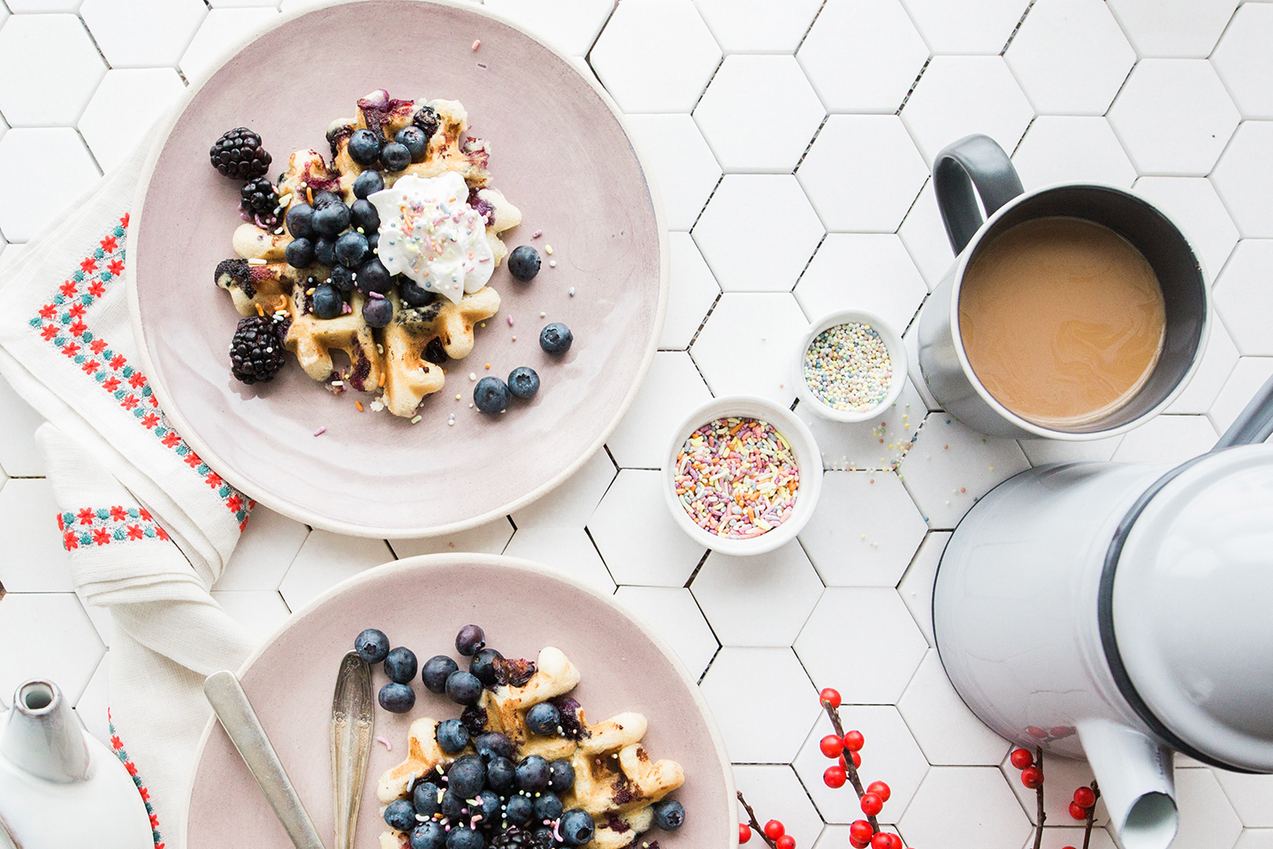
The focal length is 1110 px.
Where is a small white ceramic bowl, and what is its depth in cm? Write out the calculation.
Location: (802, 463)
Edge pixels: (749, 396), (750, 553)
Apparent size = √((750 - 749)² + (553 - 396)²) = 157 px
Physical size ≈ 6.6 cm
Distance = focal length × physical size / apparent size = 1110 × 6.6 / 157 = 46.7 cm
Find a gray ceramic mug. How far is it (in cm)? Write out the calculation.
Location: (1021, 206)
Edge pixels: (937, 204), (1192, 371)
Apparent size = √((1192 - 937)² + (371 - 204)²) = 305 px
Physical size ≈ 11.9 cm
Distance = focal length × physical size / apparent size = 1110 × 11.9 / 305 = 43.3 cm
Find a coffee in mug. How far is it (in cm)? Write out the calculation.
Location: (1061, 319)
Edge pixels: (1004, 231), (1119, 406)
Apparent size = √((1119 - 1004)² + (406 - 231)²) = 209 px
Physical size ≈ 8.4 cm
Distance = focal length × physical size / apparent size = 1110 × 8.4 / 209 = 44.6 cm
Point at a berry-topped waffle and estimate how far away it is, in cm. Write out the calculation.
Location: (366, 249)
Edge pixels: (269, 379), (457, 102)
Apparent size = √((457 - 269)² + (379 - 102)²) = 335 px
Physical size ≈ 13.9 cm
Distance = focal length × physical size / apparent size = 1110 × 13.9 / 335 = 46.1 cm
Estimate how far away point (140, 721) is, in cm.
47.1
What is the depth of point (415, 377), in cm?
45.6
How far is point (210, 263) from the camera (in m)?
0.47
